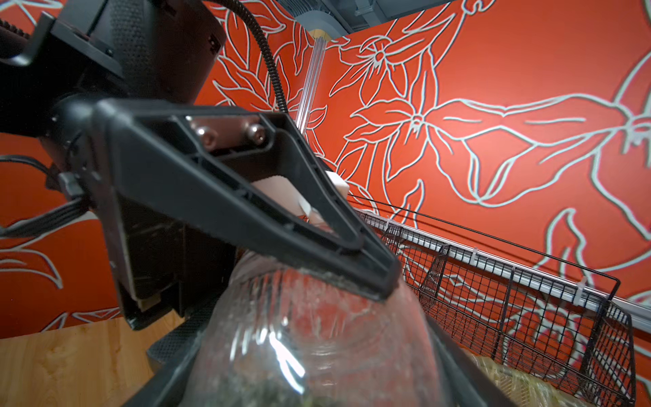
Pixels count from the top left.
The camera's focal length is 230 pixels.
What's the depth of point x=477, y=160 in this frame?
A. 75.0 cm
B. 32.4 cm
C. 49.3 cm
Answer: C
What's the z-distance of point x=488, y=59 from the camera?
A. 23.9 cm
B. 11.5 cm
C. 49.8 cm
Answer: C
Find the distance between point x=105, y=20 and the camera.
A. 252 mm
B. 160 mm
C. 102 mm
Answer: C
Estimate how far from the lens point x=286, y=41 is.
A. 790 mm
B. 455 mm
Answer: A
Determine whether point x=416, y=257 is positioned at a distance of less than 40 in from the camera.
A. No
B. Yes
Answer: B
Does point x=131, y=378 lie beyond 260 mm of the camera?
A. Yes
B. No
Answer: A
